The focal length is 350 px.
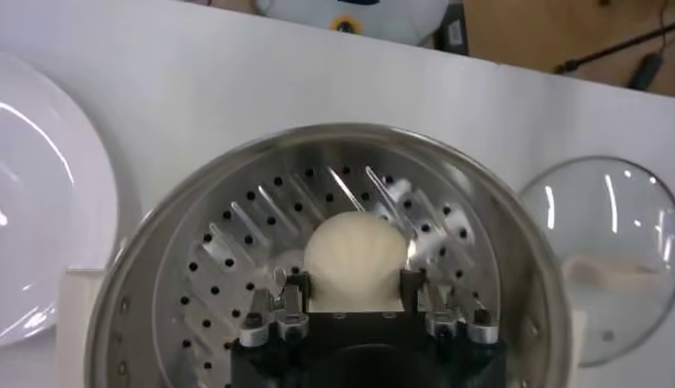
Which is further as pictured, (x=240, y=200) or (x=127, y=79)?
(x=127, y=79)

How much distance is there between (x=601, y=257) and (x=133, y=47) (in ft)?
2.01

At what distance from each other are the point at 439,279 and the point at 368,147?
12.3cm

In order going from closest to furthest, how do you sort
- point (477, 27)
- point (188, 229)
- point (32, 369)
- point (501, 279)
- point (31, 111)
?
point (188, 229)
point (501, 279)
point (31, 111)
point (32, 369)
point (477, 27)

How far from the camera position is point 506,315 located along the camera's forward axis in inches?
11.00

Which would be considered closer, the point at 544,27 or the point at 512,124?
the point at 512,124

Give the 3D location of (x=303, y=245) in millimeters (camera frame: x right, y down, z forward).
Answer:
(-29, 34, 269)

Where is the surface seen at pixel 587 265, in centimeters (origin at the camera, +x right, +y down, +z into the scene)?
(29.8, 7.8, 41.3)

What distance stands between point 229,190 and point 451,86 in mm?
308

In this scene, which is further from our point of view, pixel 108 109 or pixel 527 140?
pixel 527 140

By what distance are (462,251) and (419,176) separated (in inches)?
2.88

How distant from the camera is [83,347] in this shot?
0.21 meters

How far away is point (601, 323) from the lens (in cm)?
45.4

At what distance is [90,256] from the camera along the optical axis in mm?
375

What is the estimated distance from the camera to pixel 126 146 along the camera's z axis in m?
0.38

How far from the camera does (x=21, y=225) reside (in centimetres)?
37.5

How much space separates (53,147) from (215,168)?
301mm

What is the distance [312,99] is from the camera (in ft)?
1.33

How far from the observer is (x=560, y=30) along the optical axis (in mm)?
1149

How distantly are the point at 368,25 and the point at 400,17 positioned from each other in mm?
86

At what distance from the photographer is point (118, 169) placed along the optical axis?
0.39 metres

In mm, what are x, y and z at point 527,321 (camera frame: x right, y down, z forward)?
(139, 89, 255)

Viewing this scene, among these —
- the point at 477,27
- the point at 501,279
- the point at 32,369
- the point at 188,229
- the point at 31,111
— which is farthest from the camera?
the point at 477,27
